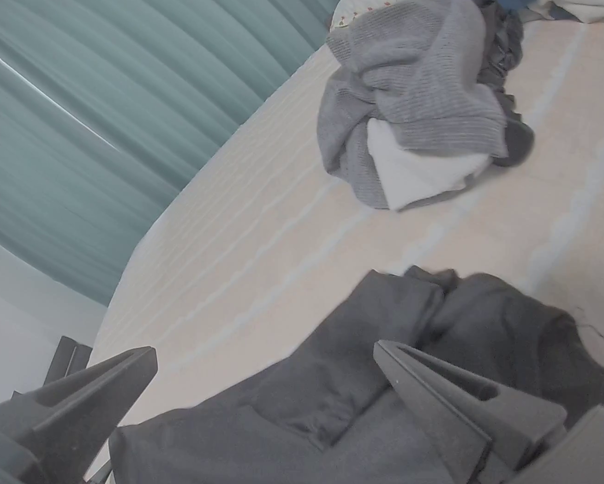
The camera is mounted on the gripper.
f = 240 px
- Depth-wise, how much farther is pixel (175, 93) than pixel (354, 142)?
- Around 30.6 inches, I think.
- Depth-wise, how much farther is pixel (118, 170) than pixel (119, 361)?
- Around 44.2 inches, I think.
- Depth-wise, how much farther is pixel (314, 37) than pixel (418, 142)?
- Around 35.7 inches, I think.
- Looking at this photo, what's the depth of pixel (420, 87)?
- 5.6 inches or so.
